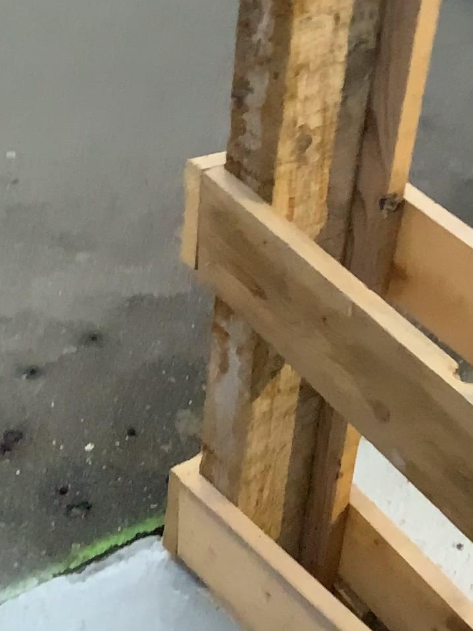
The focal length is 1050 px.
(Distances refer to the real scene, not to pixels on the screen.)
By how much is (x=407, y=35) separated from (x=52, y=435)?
907 mm

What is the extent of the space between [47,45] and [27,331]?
172 cm

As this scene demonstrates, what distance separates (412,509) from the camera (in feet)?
4.89

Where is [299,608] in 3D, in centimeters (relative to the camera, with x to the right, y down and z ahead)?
(7, 32, 120)

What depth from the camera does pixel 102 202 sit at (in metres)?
2.37

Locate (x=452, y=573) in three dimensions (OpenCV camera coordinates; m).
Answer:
(0.30, 0.35, 1.46)

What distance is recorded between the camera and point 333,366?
102 centimetres

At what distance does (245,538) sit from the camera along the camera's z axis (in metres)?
1.26

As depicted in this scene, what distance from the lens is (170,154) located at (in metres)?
2.68

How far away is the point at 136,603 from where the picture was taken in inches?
53.3

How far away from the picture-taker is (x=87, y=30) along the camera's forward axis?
3.49 meters

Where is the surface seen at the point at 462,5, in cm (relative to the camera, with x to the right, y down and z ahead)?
(87, -118, 390)

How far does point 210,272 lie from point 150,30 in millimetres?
2579

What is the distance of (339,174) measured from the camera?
111 cm

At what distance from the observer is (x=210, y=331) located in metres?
1.21
